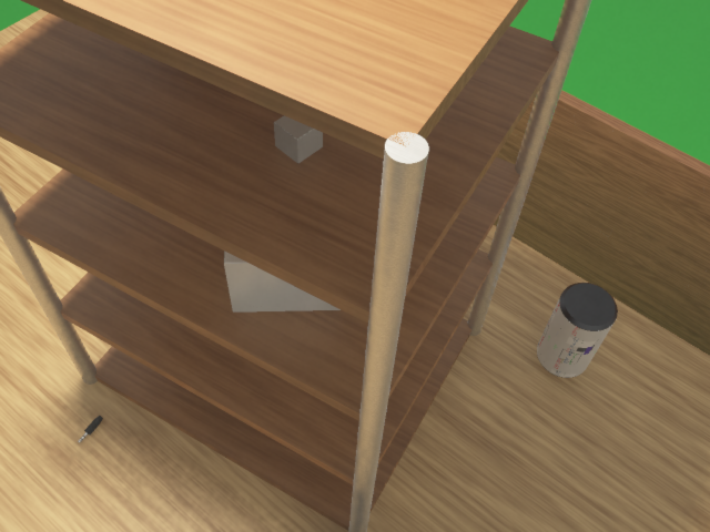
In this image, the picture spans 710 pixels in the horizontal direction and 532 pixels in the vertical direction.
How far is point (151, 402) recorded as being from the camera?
876 mm

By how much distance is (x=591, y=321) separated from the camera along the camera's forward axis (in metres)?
0.834

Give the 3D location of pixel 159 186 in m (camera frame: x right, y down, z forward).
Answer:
(-0.132, -0.053, 0.500)

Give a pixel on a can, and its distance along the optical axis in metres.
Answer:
(576, 329), 0.840 metres

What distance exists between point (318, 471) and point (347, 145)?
442 millimetres

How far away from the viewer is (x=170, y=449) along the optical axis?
858 mm

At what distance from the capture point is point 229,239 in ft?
1.560

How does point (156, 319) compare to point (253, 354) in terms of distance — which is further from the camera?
point (156, 319)

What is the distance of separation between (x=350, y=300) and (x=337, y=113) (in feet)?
0.477

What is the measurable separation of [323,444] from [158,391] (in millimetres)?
276

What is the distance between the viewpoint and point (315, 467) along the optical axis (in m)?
0.838

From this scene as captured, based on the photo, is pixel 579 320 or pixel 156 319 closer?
pixel 156 319

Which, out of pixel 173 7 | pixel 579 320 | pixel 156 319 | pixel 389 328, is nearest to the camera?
pixel 173 7

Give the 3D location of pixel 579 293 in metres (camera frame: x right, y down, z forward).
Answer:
(0.259, 0.031, 0.857)

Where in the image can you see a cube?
[296, 139]

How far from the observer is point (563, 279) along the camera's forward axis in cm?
101.7

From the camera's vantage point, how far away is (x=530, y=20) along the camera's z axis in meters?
2.450

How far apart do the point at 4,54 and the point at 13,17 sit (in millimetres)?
2070

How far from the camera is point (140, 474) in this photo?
2.752 feet
